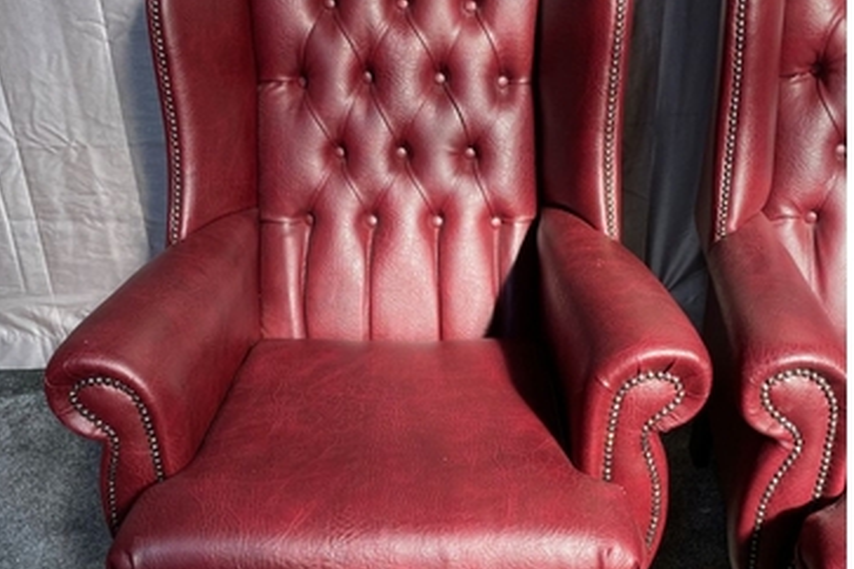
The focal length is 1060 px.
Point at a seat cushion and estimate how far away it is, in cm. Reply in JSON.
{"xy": [382, 499], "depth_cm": 106.1}
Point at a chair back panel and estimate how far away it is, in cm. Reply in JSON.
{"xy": [812, 95], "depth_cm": 137.4}
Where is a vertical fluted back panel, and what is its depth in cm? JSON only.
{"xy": [394, 114], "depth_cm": 142.8}
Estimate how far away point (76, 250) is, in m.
1.841
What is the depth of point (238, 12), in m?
1.374
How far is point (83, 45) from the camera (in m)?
1.657
